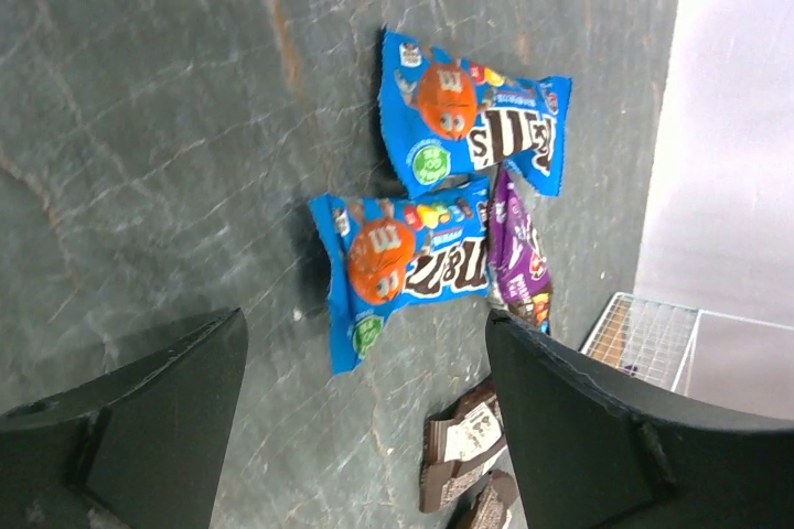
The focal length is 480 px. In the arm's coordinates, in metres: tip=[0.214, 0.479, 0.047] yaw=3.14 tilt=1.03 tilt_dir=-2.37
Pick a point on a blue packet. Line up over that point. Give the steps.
Blue packet: at (468, 118)
Spot straight below the gripper: (290, 297)
Error right in the picture ≈ 0.083 m
Error up in the picture ≈ 0.064 m
Picture right, in the arm's axes = (cos(yaw), sin(yaw)) = (cos(3.14), sin(3.14)) = (-1.000, 0.002)
Picture up, in the arm's axes = (-sin(yaw), cos(yaw)) = (-0.002, -1.000)
Move = error right × picture right + error up × picture up = 0.083 × (-1.000, 0.002) + 0.064 × (-0.002, -1.000) = (-0.083, -0.064) m
Target = tip + move = (0.214, 0.479) + (-0.083, -0.064) = (0.131, 0.415) m
Distance to move = √((-0.083)² + (-0.064)²) = 0.105 m
Lined up before moving (within 0.02 m)? 0.105 ≥ 0.02, so no
